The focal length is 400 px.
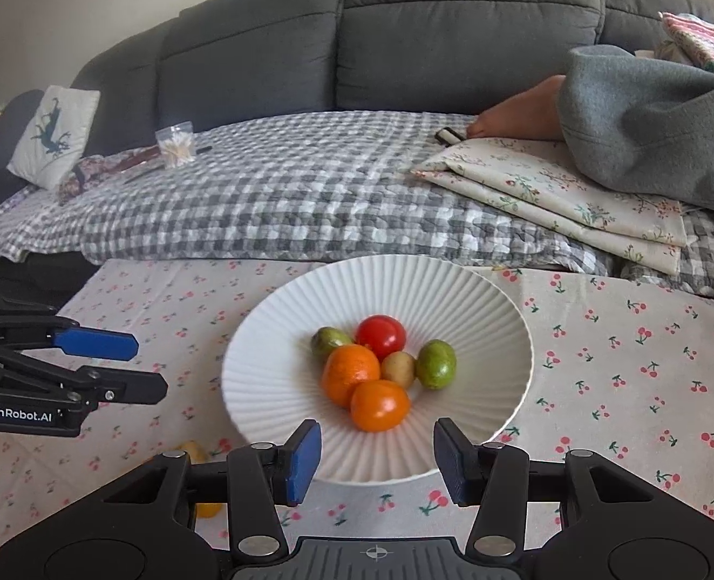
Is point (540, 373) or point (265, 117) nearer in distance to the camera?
point (540, 373)

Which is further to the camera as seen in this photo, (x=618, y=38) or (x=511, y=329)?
(x=618, y=38)

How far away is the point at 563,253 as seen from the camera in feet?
1.113

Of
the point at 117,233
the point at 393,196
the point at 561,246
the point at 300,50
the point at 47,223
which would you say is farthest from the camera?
the point at 300,50

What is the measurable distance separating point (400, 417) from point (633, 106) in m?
0.437

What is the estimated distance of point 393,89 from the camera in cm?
79.2

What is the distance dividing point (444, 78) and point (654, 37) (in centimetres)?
49.1

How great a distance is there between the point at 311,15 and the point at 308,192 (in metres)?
0.673

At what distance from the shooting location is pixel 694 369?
0.746 ft

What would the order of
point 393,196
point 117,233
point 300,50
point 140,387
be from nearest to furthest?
point 140,387
point 393,196
point 117,233
point 300,50

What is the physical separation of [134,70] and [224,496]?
1.429 meters

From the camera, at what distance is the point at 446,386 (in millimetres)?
267

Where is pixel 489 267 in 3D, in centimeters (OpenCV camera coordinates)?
(12.4, -2.3, 36.4)

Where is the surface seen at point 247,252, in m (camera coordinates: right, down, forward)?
(-0.129, -0.046, 0.464)

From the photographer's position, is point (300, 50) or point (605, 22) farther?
point (300, 50)

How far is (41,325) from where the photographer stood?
0.190 meters

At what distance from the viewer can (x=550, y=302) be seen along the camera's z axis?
32.1 cm

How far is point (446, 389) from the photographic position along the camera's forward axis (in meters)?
0.264

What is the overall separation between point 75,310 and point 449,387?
50.9cm

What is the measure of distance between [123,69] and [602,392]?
4.967ft

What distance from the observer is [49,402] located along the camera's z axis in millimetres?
132

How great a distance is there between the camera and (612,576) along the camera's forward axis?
38 millimetres

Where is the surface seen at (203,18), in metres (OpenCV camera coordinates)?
(-0.472, -0.838, 0.957)
